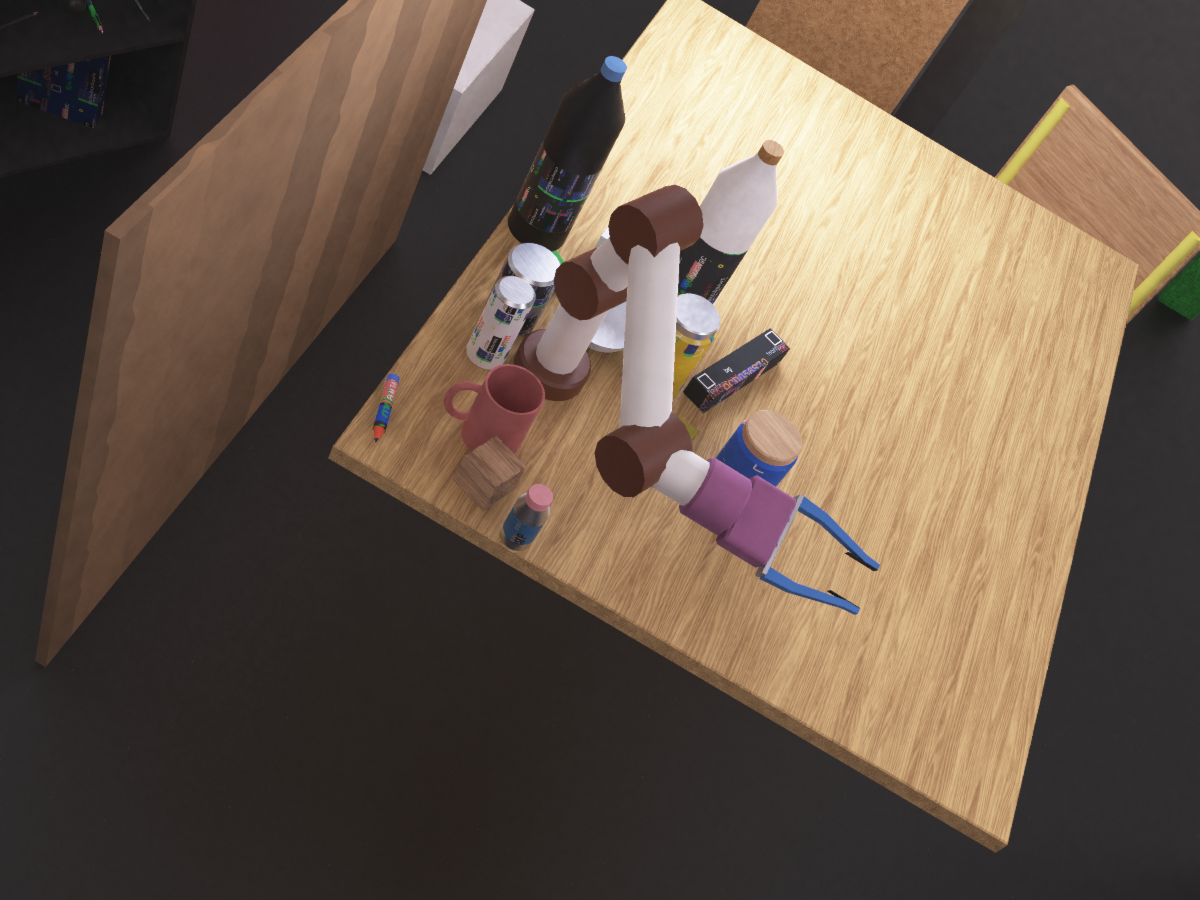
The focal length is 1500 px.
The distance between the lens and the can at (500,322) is 1.88 m.
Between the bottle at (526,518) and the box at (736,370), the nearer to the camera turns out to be the bottle.
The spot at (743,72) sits 2.55 m from the camera.
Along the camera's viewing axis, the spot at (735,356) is 2.09 m out.
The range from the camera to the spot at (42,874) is 2.29 m.
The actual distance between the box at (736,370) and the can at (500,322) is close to 0.37 m.
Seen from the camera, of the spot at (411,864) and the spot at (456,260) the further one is the spot at (456,260).
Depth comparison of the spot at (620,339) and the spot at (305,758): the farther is the spot at (305,758).
